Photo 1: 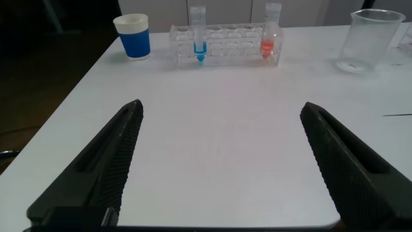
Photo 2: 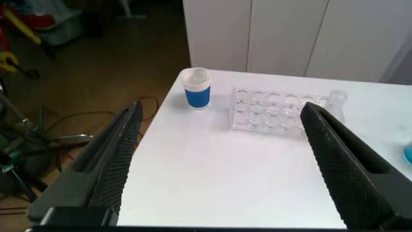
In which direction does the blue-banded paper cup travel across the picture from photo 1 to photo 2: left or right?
Right.

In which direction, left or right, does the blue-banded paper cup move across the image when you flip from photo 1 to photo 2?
Right.

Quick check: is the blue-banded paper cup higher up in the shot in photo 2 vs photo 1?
No.

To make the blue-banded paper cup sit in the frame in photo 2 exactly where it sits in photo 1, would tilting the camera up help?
No.

